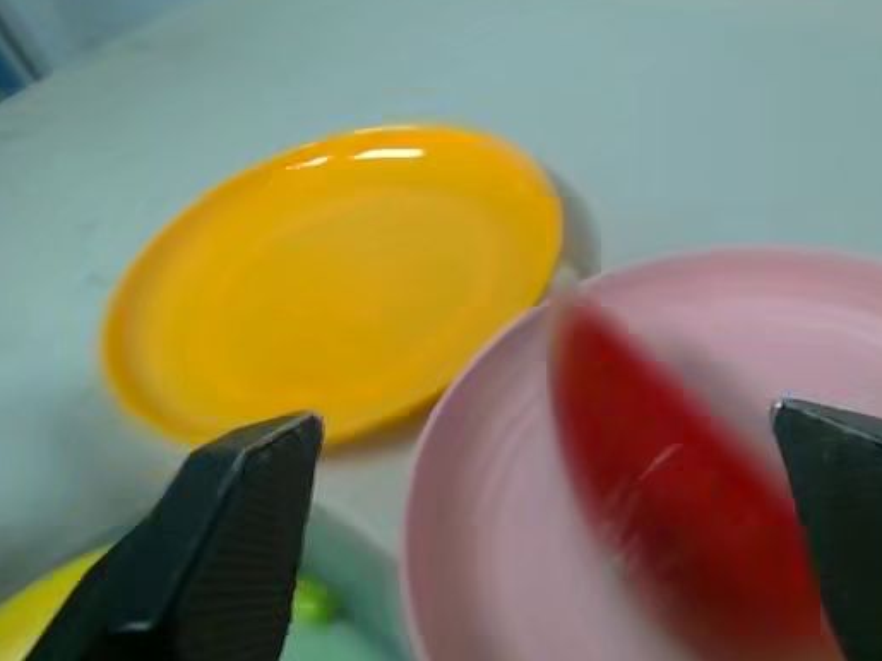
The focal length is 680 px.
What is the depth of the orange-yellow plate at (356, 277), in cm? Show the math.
Physical size ≈ 20.1 cm
Edges: (119, 396), (548, 181)
Size in pixels = √((548 - 119)² + (396 - 181)²) = 480 px
Depth = focal length · physical size / size in pixels = 680 · 20.1 / 480 = 28.5 cm
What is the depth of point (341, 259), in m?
0.327
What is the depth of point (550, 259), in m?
0.272
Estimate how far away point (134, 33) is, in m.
0.727
